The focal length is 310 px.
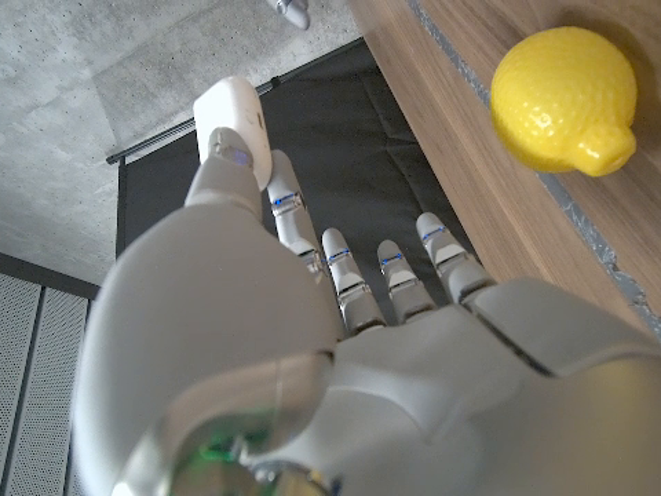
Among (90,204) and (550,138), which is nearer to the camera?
(550,138)

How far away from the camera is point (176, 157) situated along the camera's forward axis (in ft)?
2.897

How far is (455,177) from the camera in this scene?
1.528ft

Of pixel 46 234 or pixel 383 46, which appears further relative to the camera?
pixel 46 234

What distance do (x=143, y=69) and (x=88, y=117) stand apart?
0.217 metres

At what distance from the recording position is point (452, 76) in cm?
35.0

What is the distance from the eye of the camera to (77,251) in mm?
1262

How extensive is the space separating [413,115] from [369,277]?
11.42 inches

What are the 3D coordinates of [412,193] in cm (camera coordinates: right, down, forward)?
(15.8, -9.5, 58.7)

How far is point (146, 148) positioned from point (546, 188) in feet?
3.437

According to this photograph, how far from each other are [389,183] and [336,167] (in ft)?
0.427

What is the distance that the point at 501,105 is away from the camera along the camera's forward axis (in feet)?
0.555

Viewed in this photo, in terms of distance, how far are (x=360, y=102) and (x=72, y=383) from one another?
1427 mm

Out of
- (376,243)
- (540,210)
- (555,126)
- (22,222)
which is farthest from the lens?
(22,222)

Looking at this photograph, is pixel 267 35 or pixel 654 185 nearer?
pixel 654 185

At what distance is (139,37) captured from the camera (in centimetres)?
76.9

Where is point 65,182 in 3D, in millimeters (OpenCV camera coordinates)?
(-858, -193, 1014)

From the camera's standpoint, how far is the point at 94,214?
1.142 m

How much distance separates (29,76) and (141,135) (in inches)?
9.88

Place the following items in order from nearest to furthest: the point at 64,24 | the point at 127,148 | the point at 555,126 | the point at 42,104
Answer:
the point at 555,126
the point at 64,24
the point at 42,104
the point at 127,148

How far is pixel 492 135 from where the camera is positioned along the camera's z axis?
30.9cm

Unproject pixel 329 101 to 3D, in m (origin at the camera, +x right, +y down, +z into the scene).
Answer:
(-0.001, -0.337, 0.776)

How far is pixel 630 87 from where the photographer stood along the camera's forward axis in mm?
135
